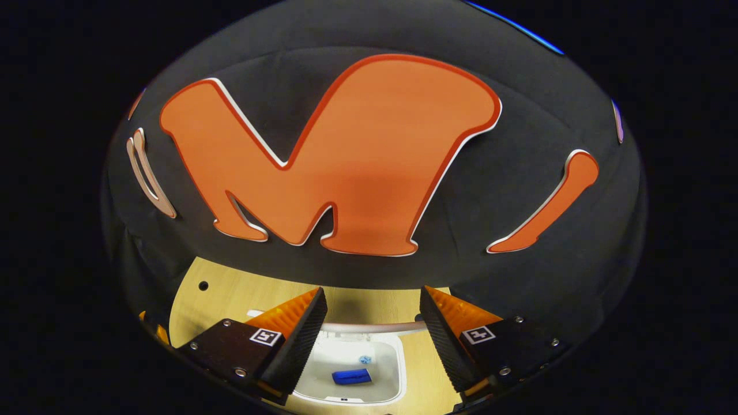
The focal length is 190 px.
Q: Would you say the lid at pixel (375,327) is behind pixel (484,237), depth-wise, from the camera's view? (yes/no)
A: no
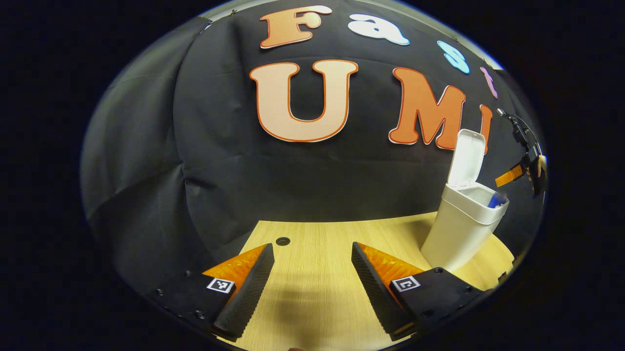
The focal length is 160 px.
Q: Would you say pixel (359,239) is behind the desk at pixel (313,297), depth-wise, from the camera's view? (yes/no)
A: yes
